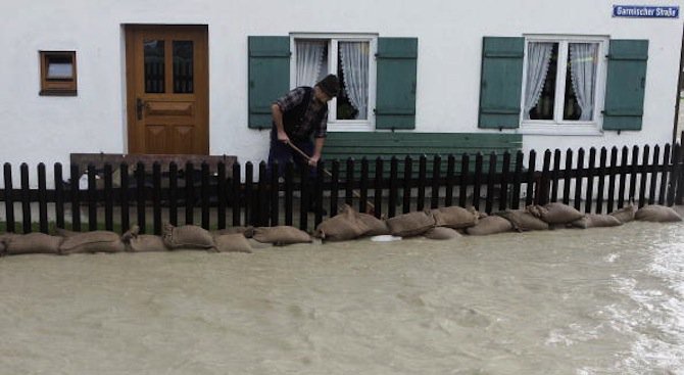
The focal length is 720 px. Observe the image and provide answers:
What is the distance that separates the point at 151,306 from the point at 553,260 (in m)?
3.64

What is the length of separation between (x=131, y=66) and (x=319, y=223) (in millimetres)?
3776

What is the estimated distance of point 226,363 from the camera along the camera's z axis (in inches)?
163

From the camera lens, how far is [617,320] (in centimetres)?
493

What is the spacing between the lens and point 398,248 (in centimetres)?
709

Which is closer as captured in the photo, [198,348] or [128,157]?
[198,348]

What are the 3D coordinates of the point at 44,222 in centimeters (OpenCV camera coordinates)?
(-292, 34, 709)

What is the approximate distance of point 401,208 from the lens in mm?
8633

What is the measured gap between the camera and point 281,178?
8602mm

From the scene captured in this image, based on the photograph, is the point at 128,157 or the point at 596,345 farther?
the point at 128,157

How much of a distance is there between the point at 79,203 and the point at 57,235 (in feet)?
1.21

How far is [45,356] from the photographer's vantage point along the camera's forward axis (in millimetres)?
4219

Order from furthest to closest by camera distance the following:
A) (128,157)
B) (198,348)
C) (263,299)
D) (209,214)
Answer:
1. (128,157)
2. (209,214)
3. (263,299)
4. (198,348)

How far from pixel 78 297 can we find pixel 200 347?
1.48 metres

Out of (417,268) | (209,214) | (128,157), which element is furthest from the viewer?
(128,157)

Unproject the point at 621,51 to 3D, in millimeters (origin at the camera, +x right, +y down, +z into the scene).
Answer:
(3678, -1788, 9500)

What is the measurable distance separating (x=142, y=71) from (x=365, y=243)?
4266 mm

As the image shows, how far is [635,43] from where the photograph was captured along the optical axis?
31.1 feet

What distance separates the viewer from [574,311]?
514 cm

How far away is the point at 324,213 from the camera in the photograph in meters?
8.27

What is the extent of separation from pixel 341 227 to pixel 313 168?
907mm

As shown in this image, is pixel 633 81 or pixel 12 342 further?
pixel 633 81

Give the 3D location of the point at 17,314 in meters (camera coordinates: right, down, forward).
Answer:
(-2.23, 0.87, 4.96)
